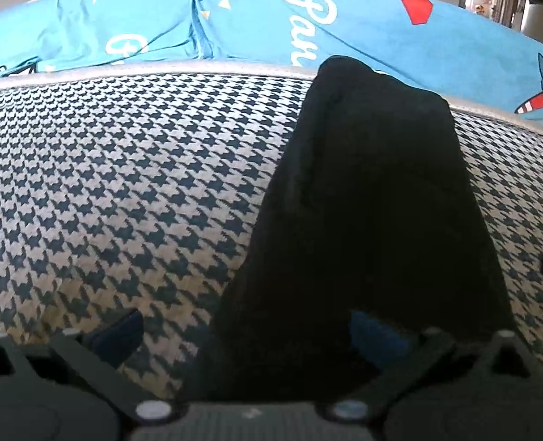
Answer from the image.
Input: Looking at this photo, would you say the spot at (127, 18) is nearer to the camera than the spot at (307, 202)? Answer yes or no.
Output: No.
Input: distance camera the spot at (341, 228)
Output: 8.1 in.
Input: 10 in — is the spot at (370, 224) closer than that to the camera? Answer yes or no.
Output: Yes.
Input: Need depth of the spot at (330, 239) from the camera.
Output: 7.8 in.
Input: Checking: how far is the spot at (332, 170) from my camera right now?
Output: 9.6 in.
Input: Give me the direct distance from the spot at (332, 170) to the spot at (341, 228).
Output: 2.2 in.
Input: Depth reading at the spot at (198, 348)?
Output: 6.1 in.
